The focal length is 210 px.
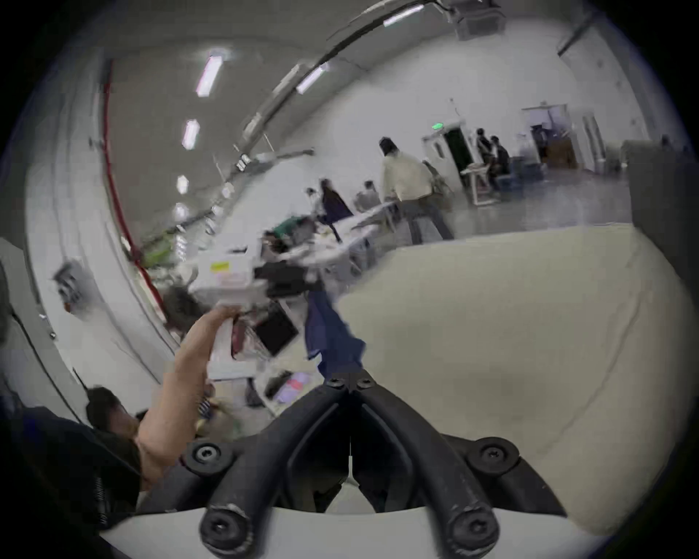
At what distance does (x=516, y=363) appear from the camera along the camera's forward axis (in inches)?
16.61

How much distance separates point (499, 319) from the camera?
1.929 feet

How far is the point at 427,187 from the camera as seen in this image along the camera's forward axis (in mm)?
2230

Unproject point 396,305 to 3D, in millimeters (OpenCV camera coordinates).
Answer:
(231, 126, 1001)

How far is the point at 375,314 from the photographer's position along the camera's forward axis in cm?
101.7

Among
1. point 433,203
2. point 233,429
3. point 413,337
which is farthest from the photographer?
point 433,203

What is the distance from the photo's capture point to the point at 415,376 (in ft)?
1.931

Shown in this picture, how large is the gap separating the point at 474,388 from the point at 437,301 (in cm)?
46.9

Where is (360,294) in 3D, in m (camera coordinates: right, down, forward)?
(0.068, 0.092, 1.303)

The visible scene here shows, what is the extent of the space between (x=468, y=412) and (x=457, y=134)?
719.6 cm

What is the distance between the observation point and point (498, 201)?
316.2 cm

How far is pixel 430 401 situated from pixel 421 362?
0.157 metres

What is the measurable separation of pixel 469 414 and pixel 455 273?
73.9cm

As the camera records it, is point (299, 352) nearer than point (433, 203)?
Yes

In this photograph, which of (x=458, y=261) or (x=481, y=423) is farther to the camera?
(x=458, y=261)

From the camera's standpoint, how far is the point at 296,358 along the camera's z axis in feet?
3.419

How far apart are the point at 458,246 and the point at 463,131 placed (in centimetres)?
610.6

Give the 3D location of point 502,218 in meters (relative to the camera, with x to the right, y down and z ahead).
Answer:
(2.273, -0.911, 2.452)

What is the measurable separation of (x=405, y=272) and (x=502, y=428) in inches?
40.97

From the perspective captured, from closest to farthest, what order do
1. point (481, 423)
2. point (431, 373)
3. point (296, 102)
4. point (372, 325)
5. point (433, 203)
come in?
point (481, 423) → point (431, 373) → point (372, 325) → point (433, 203) → point (296, 102)

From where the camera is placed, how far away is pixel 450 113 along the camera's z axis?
14.670 feet

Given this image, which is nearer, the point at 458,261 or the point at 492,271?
the point at 492,271

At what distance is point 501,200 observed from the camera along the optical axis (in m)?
3.135
